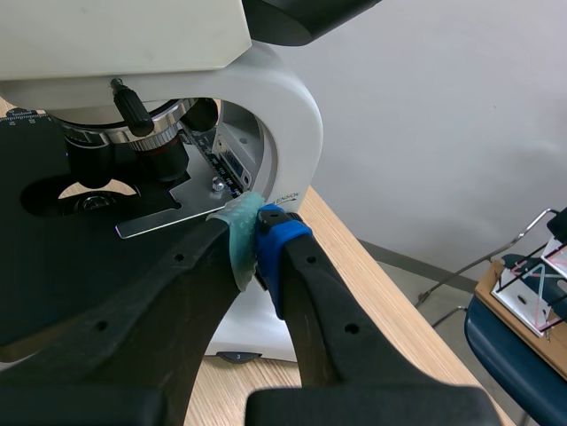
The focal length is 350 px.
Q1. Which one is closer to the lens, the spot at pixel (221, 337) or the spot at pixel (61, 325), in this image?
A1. The spot at pixel (61, 325)

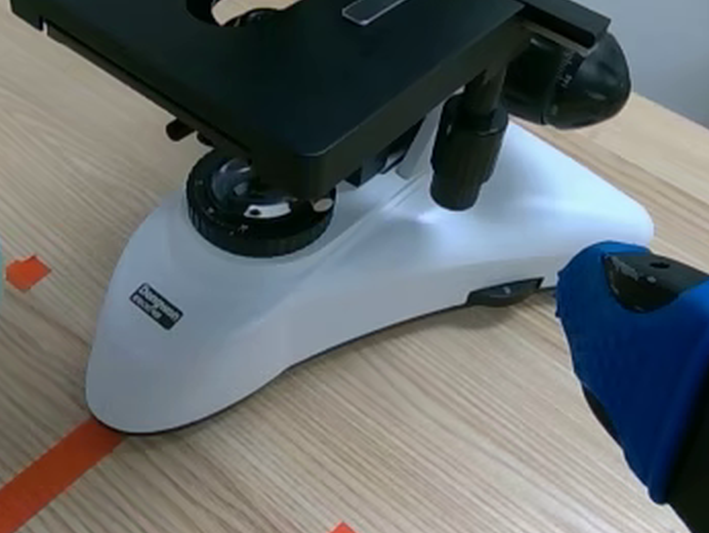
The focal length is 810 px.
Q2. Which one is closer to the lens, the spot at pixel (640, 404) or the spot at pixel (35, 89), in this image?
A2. The spot at pixel (640, 404)

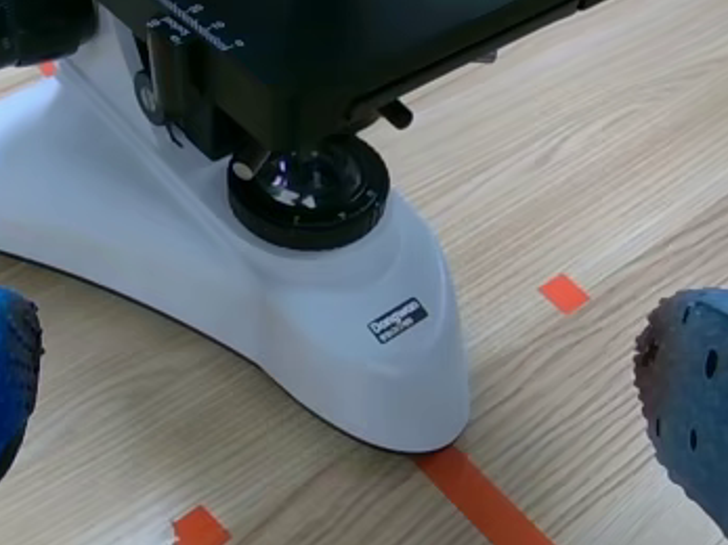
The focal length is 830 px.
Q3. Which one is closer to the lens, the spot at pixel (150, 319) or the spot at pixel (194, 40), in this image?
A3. The spot at pixel (194, 40)

